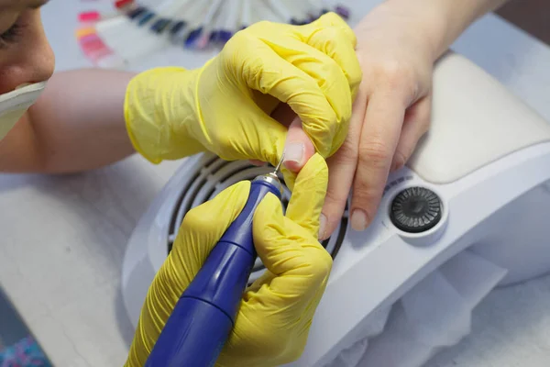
Straight-line distance, the circular fan vent at 221,180 to the yellow latex glove at 249,94? Answer in a sentence.

The Euclidean distance from the circular fan vent at 221,180 to the yellow latex glove at 249,94 measures 69 mm.

how far apart pixel 180,194 and pixel 188,243
Answer in a sentence.

In the real scene, pixel 180,194 and pixel 188,243 are separated by 108 mm, point to point.

From this vantage point, how far off is the circular fan vent? Answer in a sentence.

The camera is separated from the circular fan vent by 532 mm.

The yellow latex glove at 249,94 — depth? Answer in a sentence.

The yellow latex glove at 249,94 sits 493 mm from the camera.

What's the distance to pixel 188,243 from the camera position? Answer in a sentence.

From where the picture was taken, pixel 188,243 is about 437 mm away.

